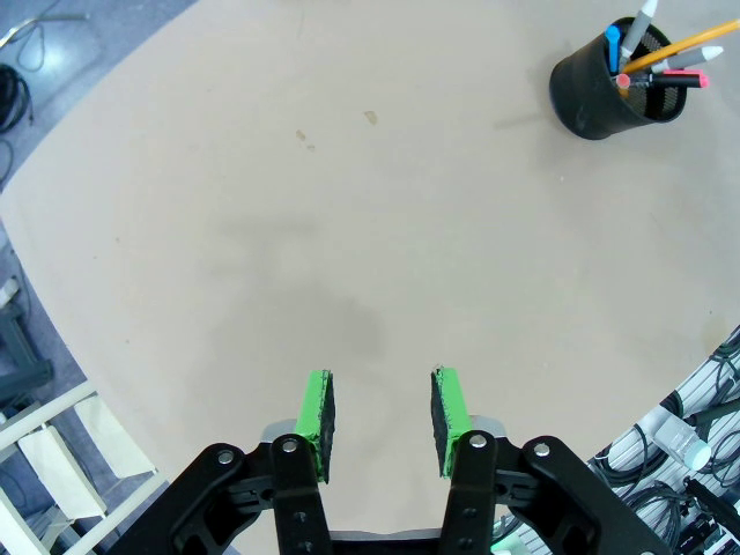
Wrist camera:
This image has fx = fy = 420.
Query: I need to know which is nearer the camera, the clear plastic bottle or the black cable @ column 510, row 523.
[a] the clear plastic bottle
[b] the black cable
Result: a
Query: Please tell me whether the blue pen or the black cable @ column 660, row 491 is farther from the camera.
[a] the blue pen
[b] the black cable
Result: b
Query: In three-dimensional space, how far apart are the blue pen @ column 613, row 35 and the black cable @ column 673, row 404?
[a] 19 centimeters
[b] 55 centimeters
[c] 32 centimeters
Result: b
